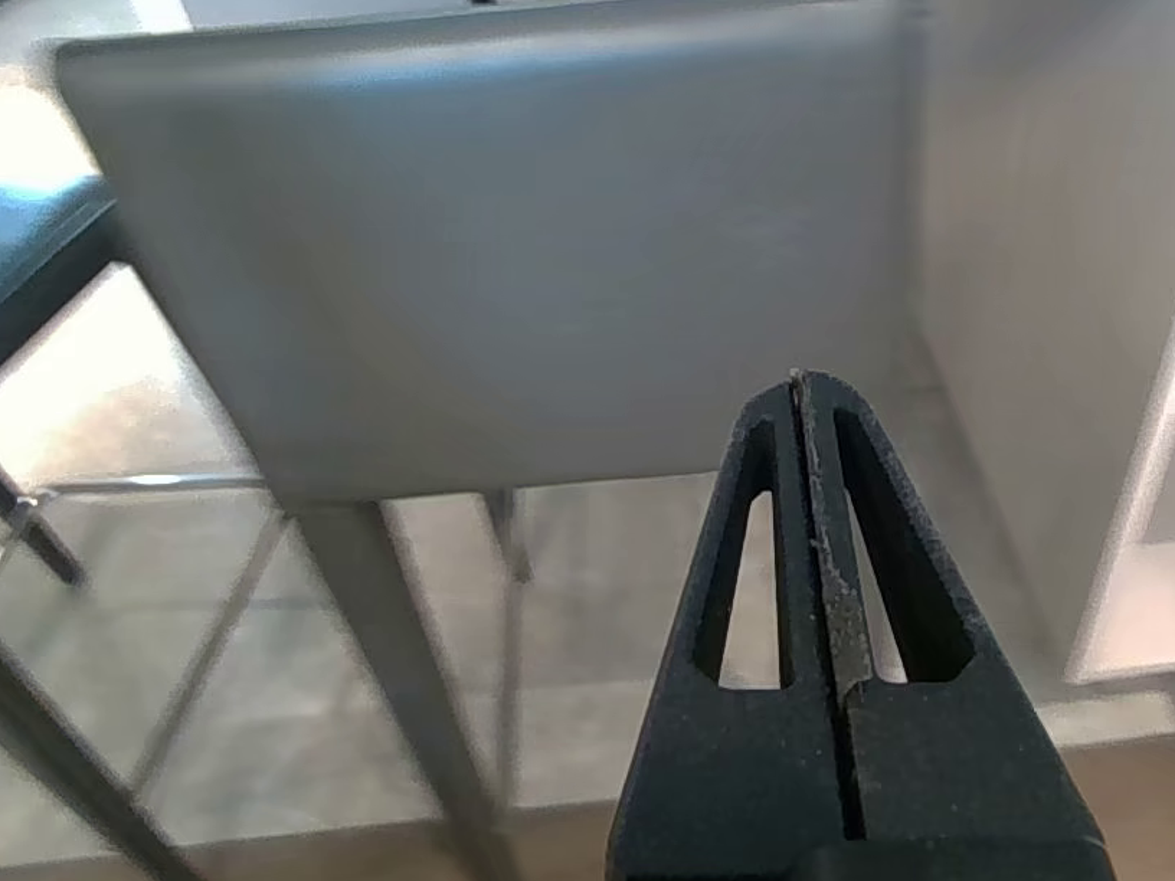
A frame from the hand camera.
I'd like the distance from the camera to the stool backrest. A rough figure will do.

0.42 meters

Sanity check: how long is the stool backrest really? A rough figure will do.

0.36 meters

